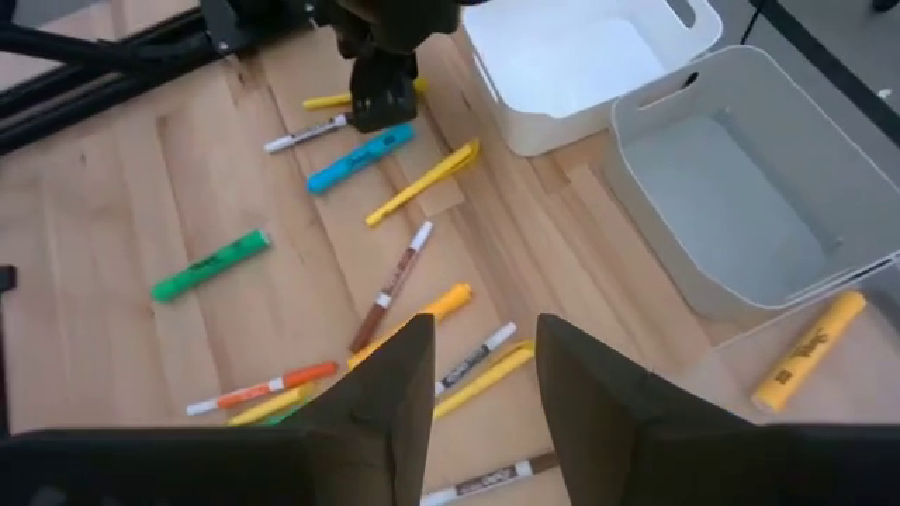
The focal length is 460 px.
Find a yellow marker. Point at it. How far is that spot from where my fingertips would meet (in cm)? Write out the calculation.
Where the fingertips would meet: at (490, 333), depth ≈ 10.9 cm
Yellow marker: at (774, 394), depth ≈ 33.1 cm
Forward = object depth - fingertip depth = 33.1 - 10.9 = 22.2 cm
Right of the fingertips ≈ 23.0 cm
Down from the fingertips ≈ 8.3 cm
Straight-line distance = √(forward² + right² + down²) = √(22.2² + 23.0² + 8.3²) = 33.0 cm
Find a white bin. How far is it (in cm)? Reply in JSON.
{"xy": [567, 54], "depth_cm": 47.6}
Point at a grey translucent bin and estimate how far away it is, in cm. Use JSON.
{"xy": [761, 203], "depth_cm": 39.7}
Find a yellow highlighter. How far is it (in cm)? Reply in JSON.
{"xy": [454, 300], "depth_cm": 39.1}
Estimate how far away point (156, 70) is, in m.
0.52
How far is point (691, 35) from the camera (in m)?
0.41
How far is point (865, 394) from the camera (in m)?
0.34
